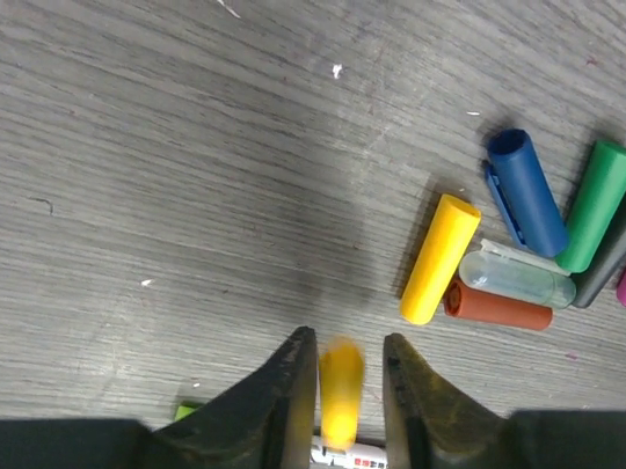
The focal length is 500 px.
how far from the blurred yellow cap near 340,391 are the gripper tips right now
About 0.7 in.
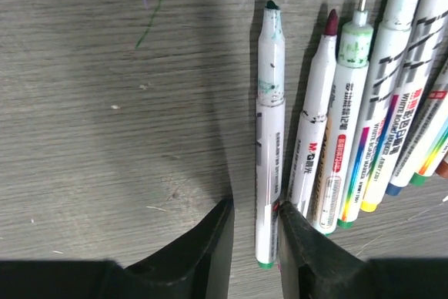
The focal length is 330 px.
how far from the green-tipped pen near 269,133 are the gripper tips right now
About 1.8 in.
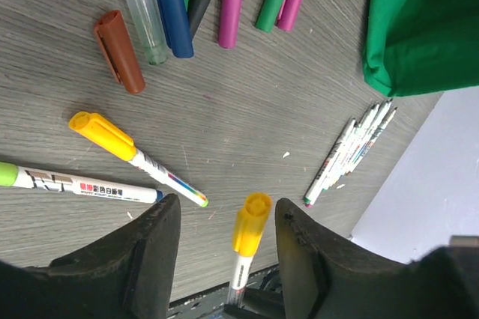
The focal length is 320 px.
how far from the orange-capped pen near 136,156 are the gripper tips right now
About 3.0 in.
